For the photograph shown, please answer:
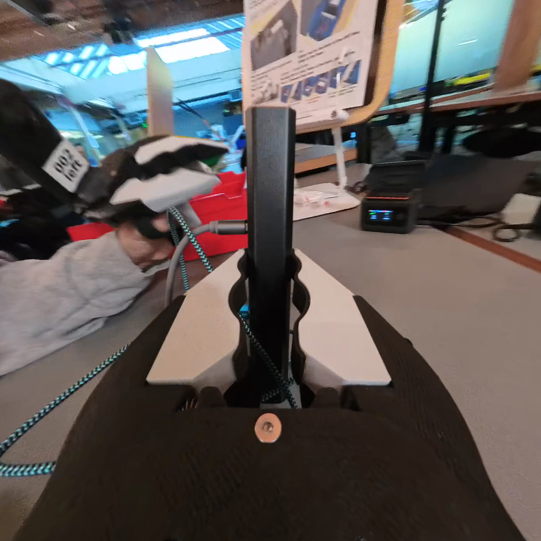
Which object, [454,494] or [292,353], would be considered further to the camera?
[292,353]

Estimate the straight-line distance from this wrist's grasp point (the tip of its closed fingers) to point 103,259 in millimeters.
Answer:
236

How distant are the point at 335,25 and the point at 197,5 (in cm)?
648.9

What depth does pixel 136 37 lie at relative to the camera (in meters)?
4.479

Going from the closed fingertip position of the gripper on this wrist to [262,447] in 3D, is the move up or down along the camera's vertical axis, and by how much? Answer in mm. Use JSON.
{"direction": "down", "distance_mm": 50}

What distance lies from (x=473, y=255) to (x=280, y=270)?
0.276m

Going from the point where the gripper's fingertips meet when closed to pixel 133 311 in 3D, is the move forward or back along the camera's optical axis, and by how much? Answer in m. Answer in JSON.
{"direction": "forward", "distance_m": 0.161}

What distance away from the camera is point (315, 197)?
20.60 inches

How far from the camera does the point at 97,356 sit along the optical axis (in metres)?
0.252

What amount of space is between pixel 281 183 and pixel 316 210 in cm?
39.3

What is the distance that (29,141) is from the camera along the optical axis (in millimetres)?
180

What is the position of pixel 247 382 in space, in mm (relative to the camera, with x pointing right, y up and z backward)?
(-14, -67, -136)

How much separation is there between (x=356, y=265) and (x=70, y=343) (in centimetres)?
37.2

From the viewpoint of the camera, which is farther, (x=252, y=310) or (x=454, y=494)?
(x=252, y=310)

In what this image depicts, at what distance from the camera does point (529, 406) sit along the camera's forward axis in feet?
0.460

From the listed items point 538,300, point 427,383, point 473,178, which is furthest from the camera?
point 473,178

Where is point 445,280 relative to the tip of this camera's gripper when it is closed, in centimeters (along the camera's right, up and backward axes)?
(18.8, -2.4, -9.0)

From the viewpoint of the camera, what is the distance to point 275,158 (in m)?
0.106

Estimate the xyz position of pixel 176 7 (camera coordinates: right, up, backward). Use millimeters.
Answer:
(-1829, 5105, -4405)

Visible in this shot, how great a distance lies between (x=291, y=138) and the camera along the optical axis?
104 millimetres

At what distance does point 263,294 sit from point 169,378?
6.8cm

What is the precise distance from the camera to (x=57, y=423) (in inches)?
7.67

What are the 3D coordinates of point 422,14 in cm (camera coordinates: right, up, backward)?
(257.4, 432.9, -384.3)

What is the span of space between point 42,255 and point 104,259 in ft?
7.430

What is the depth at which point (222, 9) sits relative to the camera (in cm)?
455.4

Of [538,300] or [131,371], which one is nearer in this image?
[131,371]

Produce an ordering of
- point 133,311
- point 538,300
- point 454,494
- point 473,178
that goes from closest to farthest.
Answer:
point 454,494 < point 538,300 < point 133,311 < point 473,178
